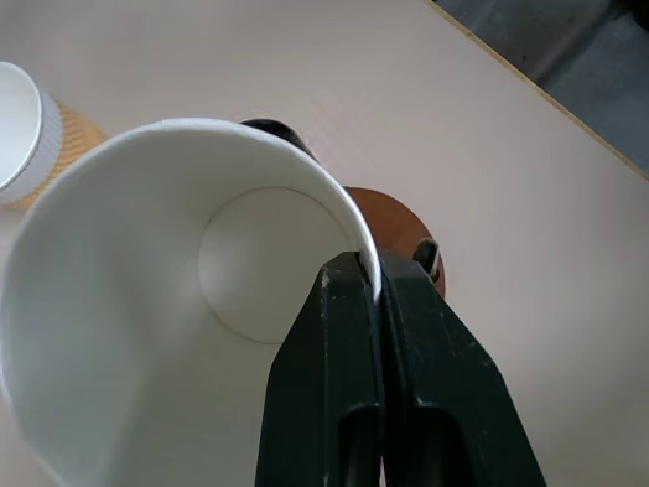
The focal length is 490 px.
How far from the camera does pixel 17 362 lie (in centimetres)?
8.6

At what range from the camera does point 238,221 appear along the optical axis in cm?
14.2

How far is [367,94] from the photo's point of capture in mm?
285

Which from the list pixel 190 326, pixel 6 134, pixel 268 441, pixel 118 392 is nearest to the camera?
pixel 268 441

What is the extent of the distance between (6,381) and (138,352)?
0.039 m

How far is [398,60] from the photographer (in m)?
0.284

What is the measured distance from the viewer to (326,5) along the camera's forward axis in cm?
29.8

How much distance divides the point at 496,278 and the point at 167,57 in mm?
244

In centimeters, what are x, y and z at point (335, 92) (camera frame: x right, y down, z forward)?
(0.6, -9.0, 28.9)

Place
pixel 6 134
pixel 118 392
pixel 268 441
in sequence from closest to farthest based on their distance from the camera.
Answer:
pixel 268 441 < pixel 118 392 < pixel 6 134

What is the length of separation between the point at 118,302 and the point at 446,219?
189 millimetres

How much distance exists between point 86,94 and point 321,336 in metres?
0.321

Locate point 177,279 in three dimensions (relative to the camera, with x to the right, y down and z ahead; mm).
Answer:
(-43, 11, 142)

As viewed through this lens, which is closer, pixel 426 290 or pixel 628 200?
pixel 426 290

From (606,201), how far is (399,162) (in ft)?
0.351

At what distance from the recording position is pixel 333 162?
0.282m

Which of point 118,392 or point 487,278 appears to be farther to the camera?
point 487,278

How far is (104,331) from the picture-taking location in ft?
0.365

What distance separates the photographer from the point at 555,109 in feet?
0.856

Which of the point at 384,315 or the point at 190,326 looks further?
the point at 190,326

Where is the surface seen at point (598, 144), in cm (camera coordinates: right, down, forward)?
(14.2, -5.2, 25.4)

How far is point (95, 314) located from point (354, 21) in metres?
0.248

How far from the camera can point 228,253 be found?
5.78 inches
